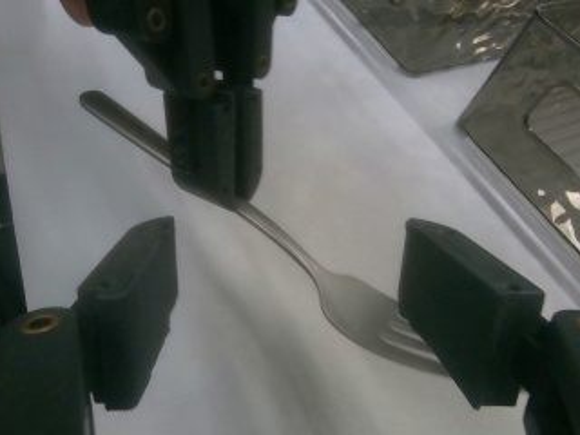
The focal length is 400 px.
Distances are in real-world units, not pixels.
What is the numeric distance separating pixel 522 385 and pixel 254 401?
106mm

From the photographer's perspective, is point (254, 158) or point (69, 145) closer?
point (254, 158)

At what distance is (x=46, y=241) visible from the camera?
16.8cm

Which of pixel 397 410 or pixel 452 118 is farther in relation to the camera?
pixel 452 118

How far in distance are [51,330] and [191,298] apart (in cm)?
11.2

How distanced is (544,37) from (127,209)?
0.724 ft

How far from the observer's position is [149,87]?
0.232m

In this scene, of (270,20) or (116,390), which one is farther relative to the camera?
(270,20)

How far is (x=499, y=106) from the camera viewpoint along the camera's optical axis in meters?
0.236

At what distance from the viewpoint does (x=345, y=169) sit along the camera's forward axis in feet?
0.747

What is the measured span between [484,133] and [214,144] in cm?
19.2

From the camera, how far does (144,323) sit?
0.070 m

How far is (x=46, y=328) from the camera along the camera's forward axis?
58 mm

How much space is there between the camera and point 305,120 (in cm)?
24.4

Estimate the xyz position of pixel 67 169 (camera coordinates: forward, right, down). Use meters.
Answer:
(0.191, -0.113, -0.025)

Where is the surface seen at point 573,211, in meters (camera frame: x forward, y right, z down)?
(0.218, 0.146, -0.003)

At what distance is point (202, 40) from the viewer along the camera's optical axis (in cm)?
10.2
